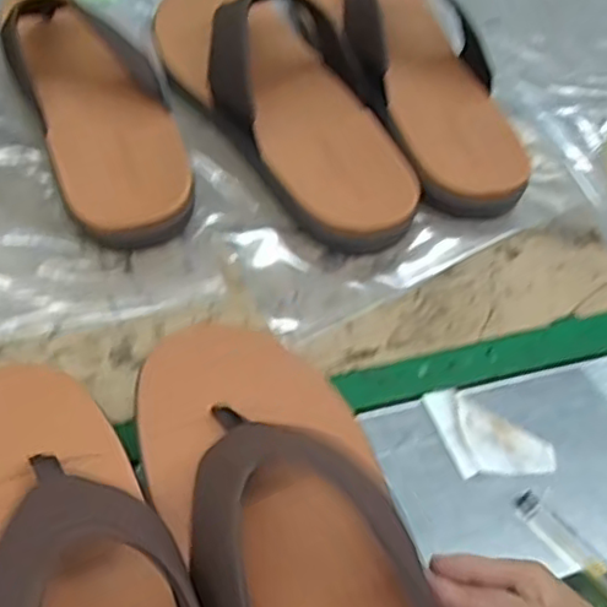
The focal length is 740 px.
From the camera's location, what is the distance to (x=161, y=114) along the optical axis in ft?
1.647

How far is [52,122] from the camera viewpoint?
0.485 metres

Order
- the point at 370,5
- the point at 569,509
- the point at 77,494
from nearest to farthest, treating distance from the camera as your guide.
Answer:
1. the point at 77,494
2. the point at 569,509
3. the point at 370,5

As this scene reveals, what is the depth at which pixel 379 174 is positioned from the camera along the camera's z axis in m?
0.497

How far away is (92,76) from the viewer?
1.689 ft

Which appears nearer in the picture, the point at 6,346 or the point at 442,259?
the point at 6,346

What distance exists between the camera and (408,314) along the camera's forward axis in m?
0.465

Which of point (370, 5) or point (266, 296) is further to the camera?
point (370, 5)

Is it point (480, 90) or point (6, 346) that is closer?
point (6, 346)

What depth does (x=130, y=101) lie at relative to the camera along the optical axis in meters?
0.504

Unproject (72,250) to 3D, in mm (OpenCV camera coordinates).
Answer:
(-149, -34, 470)

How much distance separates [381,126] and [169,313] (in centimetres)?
20.5

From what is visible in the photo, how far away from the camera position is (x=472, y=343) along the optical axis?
456mm

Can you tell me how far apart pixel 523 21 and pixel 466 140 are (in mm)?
214

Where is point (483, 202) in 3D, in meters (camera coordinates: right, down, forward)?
(0.123, -0.069, 0.506)

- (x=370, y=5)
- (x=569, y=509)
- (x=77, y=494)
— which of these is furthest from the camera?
(x=370, y=5)

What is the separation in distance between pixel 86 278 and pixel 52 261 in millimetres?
27

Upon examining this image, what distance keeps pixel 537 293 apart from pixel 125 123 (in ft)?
0.975

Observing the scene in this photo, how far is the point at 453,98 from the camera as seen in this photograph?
0.563 m

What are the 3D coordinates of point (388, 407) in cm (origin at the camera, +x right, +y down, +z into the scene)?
(4.8, 5.9, 42.3)

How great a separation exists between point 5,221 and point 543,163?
1.280 feet

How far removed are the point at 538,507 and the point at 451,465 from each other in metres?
0.048

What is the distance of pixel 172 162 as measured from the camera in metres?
0.481
